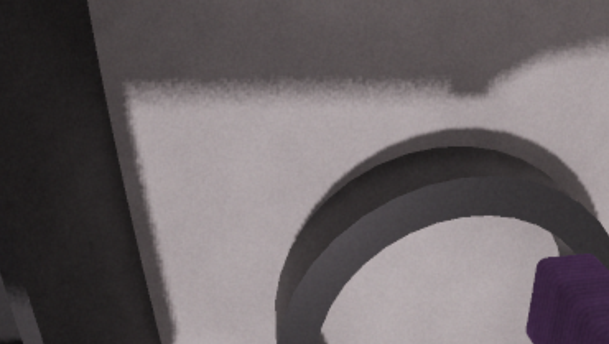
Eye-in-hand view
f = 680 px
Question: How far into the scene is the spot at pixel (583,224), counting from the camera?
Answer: 16.0cm

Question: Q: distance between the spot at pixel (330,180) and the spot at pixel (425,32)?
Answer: 4.5cm

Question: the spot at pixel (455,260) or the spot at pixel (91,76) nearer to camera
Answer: the spot at pixel (91,76)

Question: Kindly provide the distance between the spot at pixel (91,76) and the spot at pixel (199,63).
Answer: 2.7cm

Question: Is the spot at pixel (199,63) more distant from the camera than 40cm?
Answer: no

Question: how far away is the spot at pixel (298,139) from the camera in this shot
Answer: 17.3cm

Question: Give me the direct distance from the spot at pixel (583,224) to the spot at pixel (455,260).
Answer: 4.0cm

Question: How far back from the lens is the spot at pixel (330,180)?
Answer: 17.8cm

